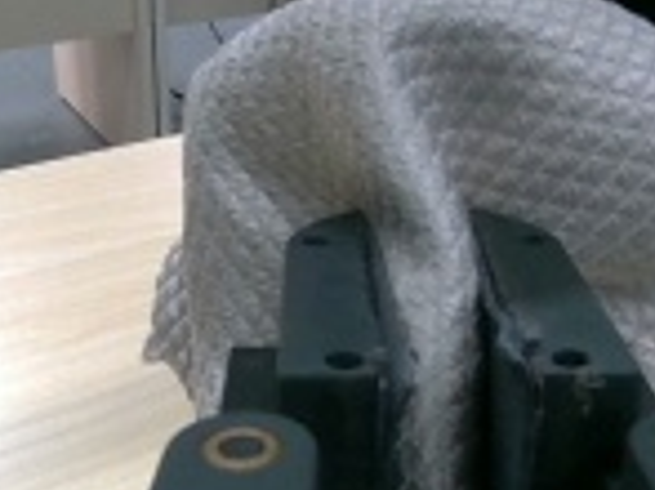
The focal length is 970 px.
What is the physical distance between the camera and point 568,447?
0.252ft

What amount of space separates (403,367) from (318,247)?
0.053 feet

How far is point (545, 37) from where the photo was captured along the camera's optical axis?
0.326 ft

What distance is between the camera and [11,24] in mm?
1703

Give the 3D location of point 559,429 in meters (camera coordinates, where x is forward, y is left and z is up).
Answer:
(0.076, -0.018, -0.015)

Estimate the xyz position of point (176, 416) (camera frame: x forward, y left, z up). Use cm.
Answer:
(39.1, 6.1, -6.9)

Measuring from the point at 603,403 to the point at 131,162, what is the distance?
54.2cm

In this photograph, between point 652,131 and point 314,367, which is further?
point 652,131

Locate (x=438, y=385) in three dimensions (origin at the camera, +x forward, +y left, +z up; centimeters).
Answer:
(8.9, -1.0, -1.3)

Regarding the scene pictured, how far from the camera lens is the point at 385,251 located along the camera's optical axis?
0.324ft

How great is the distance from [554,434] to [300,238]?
3.4 cm

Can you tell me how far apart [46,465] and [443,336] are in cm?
30.7

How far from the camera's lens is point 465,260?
9.5 centimetres

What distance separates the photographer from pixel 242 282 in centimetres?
12.3

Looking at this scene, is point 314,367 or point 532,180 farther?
point 532,180

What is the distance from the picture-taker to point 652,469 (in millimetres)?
67

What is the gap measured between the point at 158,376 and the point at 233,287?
30.0 cm

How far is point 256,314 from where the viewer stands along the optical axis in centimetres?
12.3

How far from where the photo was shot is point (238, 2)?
189.6 cm
